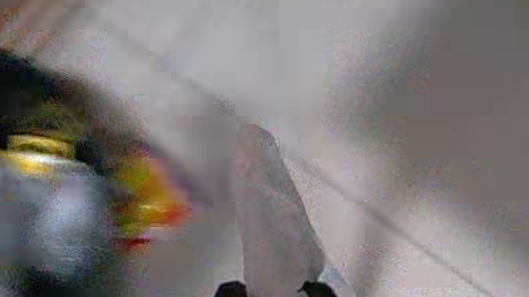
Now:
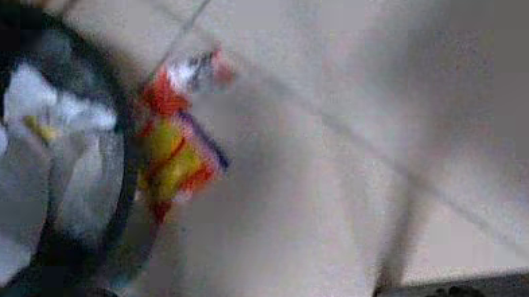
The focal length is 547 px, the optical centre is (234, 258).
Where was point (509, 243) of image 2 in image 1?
[471, 280]
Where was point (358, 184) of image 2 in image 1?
[326, 222]
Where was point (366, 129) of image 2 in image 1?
[334, 169]
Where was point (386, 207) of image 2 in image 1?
[354, 244]
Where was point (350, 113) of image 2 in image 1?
[319, 153]
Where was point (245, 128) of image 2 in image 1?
[217, 166]
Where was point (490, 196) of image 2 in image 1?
[452, 234]
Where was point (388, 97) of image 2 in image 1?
[355, 138]
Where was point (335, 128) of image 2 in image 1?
[304, 167]
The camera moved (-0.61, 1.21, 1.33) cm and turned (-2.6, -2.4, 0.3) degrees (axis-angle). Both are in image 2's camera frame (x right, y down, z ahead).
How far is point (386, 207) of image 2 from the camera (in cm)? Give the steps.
Same point in image 1: (354, 244)
Lens distortion: small
Without the rotation = (354, 244) rotated by (2.6, 2.4, -0.3) degrees = (378, 218)
Parallax in y = 218 - 207 = 11 px
Pixels from centre = 218 - 258 = -40 px
Depth = (focal length × move down - pixels from centre × move ahead) / parallax = (547 × 1.21 - (-40) × 1.33) / 11 = (661.87 - (-53.2)) / 11 = 715.07 / 11 = 65.0 cm
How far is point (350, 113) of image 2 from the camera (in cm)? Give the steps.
Same point in image 1: (319, 153)
Lens distortion: small
Without the rotation = (319, 153) rotated by (2.6, 2.4, -0.3) degrees = (343, 126)
Parallax in y = 126 - 113 = 13 px
Pixels from centre = 126 - 258 = -132 px
Depth = (focal length × move down - pixels from centre × move ahead) / parallax = (547 × 1.21 - (-132) × 1.33) / 13 = (661.87 - (-175.56)) / 13 = 837.43 / 13 = 64.4 cm
